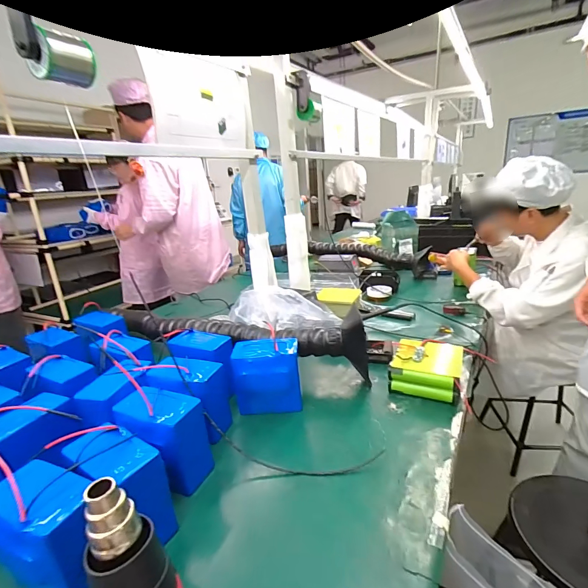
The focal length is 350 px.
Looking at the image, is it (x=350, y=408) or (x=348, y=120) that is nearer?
(x=350, y=408)

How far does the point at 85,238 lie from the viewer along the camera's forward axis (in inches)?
100.35

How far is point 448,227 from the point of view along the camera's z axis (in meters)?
2.375

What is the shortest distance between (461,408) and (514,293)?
0.600 metres

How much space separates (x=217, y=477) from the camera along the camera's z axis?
2.022 ft

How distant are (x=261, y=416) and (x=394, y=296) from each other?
79.8 centimetres

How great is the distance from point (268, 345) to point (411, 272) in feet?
3.592

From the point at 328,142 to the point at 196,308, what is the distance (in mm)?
862

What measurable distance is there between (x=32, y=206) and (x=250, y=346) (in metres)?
2.176

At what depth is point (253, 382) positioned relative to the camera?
0.747m

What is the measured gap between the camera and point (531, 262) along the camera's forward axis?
1.216m

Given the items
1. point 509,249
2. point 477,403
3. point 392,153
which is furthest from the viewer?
point 392,153

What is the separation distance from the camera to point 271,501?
1.830ft

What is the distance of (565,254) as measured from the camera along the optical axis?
1095 millimetres

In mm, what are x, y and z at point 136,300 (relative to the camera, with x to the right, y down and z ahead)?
(-1070, 47, 2364)

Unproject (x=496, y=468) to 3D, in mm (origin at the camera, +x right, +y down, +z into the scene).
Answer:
(828, 714, 1419)

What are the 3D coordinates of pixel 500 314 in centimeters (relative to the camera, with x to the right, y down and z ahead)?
(68.8, 6.8, 115.9)

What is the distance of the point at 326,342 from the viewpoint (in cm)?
82.3

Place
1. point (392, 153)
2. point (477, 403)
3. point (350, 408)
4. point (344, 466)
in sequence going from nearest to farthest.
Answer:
point (344, 466) → point (350, 408) → point (477, 403) → point (392, 153)

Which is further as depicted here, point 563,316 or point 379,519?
point 563,316

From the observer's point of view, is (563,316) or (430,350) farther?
(563,316)

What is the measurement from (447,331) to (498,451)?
2.502ft

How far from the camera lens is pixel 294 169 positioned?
1143mm
